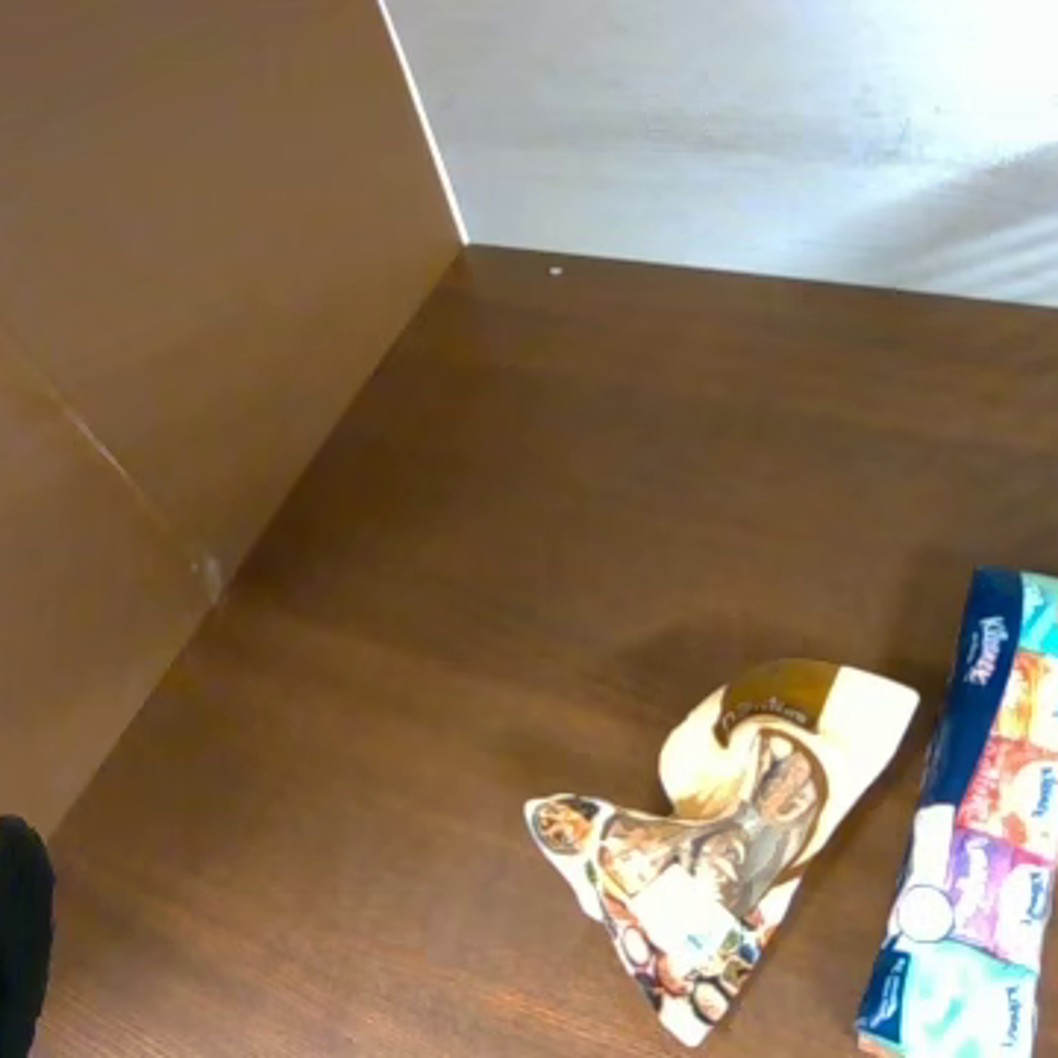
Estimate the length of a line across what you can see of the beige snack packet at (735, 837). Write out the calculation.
Real span: about 19.7 cm
Edges: (606, 927), (910, 716)
Apparent span = sqrt((910 - 606)^2 + (927 - 716)^2) = 370 px
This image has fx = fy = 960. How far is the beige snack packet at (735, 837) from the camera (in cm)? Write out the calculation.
Depth = focal length * real span / apparent span = 960 * 19.7 / 370 = 51.1 cm
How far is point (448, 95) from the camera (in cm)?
80.4
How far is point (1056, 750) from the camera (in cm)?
48.2
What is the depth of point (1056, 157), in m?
0.648
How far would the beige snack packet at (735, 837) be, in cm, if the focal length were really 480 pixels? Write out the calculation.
Depth = focal length * real span / apparent span = 480 * 19.7 / 370 = 25.6 cm
